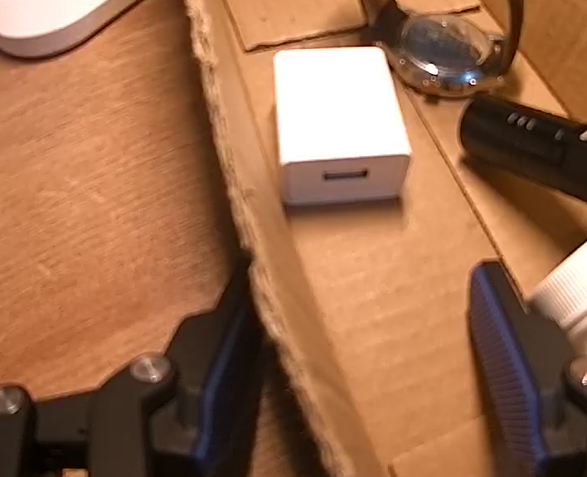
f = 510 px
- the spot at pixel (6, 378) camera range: 11.7 cm
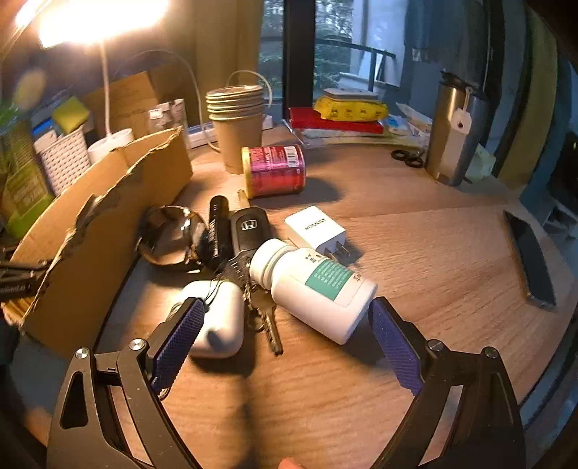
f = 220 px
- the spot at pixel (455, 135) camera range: 20.8 cm
